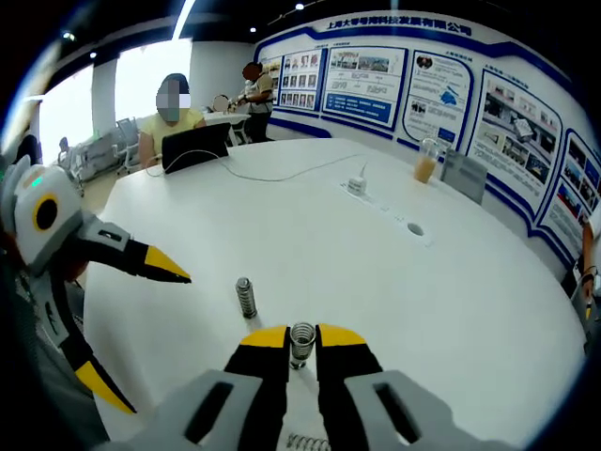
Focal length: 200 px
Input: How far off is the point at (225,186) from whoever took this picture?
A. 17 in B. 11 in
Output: A. 17 in
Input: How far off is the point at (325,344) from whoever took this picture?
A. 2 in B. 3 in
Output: B. 3 in
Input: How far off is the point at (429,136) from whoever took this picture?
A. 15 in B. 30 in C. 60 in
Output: C. 60 in
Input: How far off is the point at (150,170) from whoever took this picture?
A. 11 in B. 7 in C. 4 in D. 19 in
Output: D. 19 in
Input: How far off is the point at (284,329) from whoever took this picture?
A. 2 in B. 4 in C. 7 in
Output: B. 4 in
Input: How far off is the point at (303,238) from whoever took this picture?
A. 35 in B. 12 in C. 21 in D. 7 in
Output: B. 12 in
